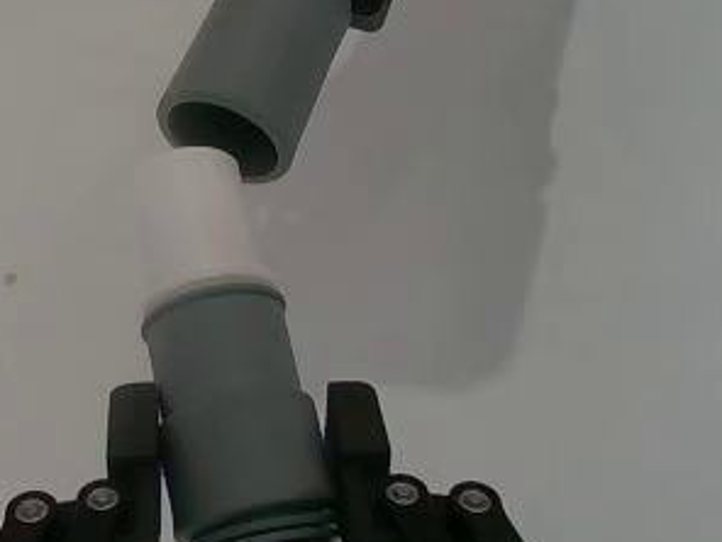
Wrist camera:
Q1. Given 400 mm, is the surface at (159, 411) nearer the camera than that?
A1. Yes

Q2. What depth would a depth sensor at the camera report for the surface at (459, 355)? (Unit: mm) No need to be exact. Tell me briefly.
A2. About 286 mm from the camera.

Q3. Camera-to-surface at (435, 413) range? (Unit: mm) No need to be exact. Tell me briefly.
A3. That's 279 mm.

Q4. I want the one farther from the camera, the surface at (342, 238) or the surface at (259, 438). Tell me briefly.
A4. I think the surface at (342, 238).

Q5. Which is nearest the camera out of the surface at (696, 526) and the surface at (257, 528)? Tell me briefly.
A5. The surface at (257, 528) is closest.

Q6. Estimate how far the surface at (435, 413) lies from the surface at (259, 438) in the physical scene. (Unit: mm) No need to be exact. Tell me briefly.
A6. approx 134 mm

